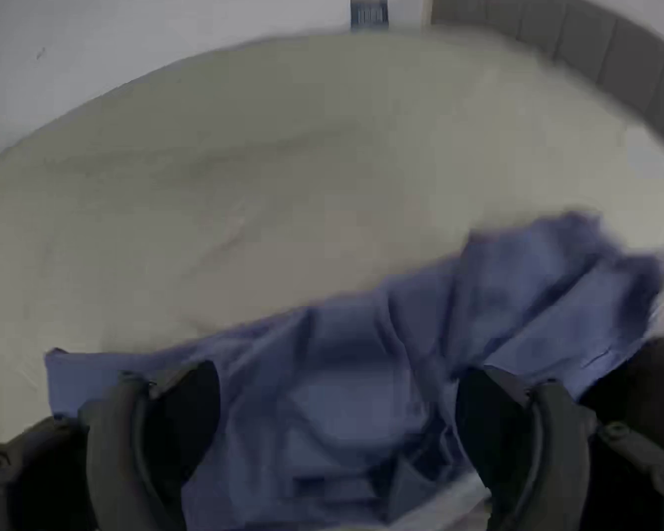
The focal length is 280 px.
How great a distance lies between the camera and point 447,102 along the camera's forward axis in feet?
1.14

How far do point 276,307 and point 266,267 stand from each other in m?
0.03

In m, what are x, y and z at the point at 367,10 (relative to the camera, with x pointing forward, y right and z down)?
(0.827, 0.136, -1.037)

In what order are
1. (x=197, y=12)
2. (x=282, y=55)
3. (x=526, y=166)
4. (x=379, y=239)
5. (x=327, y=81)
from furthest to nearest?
(x=197, y=12) > (x=282, y=55) > (x=327, y=81) > (x=526, y=166) > (x=379, y=239)

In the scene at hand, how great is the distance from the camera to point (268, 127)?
302mm

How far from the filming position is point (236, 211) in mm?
227

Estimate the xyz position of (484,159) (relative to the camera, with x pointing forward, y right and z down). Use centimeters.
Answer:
(27.5, 17.4, -11.9)

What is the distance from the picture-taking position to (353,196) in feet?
0.78

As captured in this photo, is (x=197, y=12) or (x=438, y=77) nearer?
(x=438, y=77)

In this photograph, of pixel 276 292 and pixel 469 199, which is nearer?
pixel 276 292

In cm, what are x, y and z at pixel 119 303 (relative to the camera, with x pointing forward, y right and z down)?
(17.7, -16.2, 3.2)

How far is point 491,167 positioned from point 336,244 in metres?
0.20

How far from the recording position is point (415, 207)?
0.762ft

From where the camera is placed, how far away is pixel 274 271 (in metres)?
0.20

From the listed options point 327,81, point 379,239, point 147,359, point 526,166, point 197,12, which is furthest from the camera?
point 197,12

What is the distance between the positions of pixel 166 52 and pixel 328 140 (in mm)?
930

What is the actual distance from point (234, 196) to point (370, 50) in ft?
1.76

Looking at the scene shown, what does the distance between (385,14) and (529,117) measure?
974 millimetres

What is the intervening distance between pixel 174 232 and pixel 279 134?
0.531 ft

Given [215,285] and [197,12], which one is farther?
[197,12]

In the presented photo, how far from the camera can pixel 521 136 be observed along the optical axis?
1.003 feet

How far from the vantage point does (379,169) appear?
258 millimetres

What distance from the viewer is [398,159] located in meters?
0.27
